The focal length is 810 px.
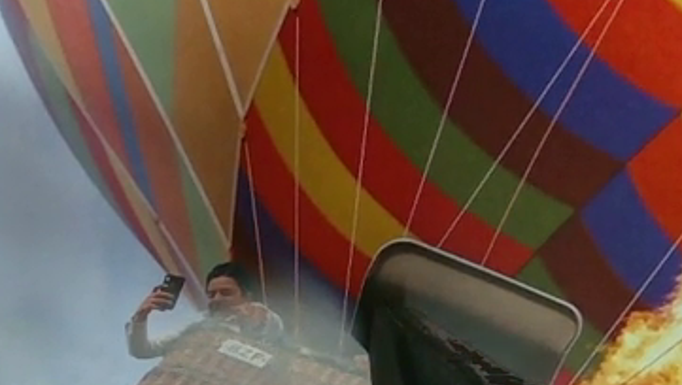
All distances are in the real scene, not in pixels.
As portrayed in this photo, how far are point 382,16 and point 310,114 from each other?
0.064 feet

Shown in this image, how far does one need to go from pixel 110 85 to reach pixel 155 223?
0.085 ft

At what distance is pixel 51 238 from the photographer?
0.138 metres

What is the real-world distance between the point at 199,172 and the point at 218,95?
0.046ft

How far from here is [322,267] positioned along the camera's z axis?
14.9 centimetres

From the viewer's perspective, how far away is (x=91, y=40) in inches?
4.94

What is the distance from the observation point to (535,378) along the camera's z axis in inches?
6.55

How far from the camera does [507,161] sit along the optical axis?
0.147m

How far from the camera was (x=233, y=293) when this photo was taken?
14.8 centimetres

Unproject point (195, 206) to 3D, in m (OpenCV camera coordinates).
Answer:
(-0.026, 0.002, 0.140)

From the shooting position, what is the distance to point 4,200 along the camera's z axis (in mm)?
133

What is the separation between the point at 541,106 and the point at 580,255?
0.031 metres

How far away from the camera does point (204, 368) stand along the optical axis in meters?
0.153

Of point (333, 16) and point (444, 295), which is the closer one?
point (333, 16)

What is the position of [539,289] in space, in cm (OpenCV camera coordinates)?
(3.6, 1.8, 15.9)

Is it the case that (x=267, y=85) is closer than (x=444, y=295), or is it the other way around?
(x=267, y=85)

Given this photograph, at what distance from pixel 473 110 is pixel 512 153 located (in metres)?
0.011

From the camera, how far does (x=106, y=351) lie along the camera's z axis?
5.83 inches

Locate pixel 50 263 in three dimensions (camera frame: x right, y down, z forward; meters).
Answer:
(-0.052, 0.013, 0.139)
